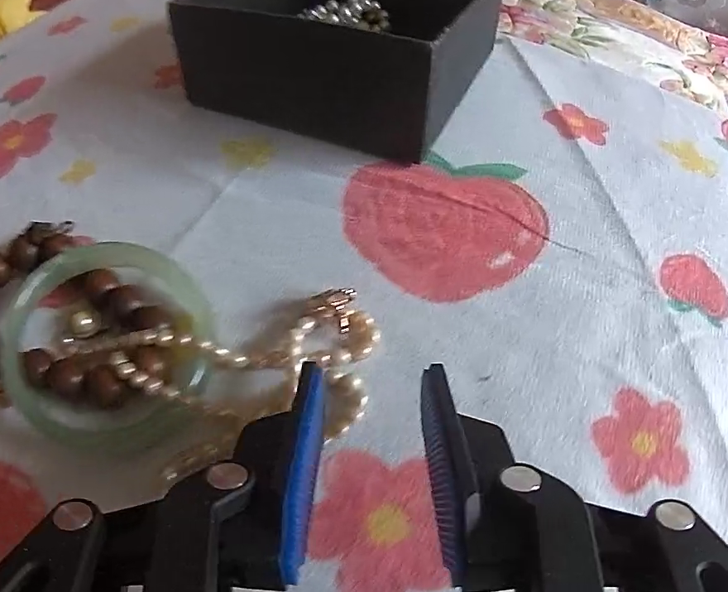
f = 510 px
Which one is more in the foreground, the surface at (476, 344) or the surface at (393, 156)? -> The surface at (476, 344)
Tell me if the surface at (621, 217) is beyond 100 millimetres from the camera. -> Yep
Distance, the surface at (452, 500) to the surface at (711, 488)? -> About 106 millimetres
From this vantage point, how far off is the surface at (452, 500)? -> About 77 millimetres
